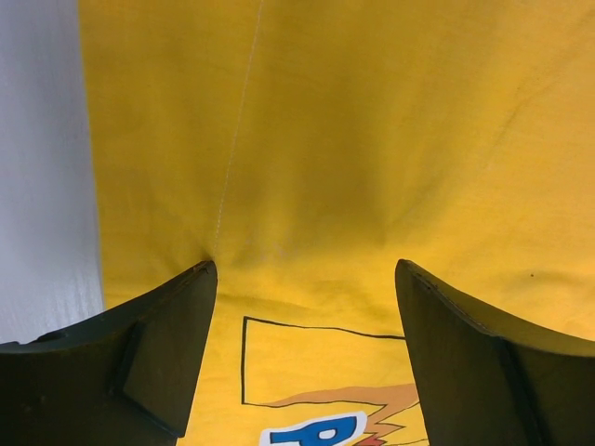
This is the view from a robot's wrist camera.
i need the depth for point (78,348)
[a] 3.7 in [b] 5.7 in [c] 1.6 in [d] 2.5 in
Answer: d
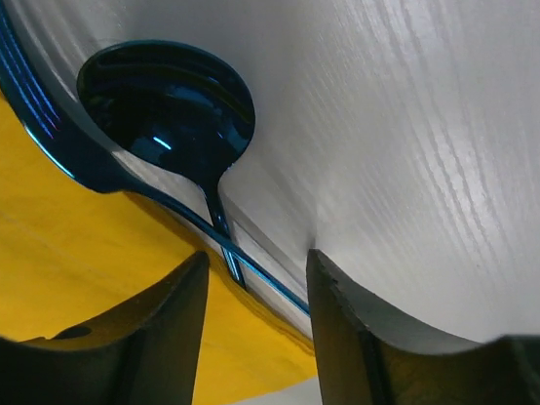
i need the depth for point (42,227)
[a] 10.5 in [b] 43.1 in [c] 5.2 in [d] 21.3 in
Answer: c
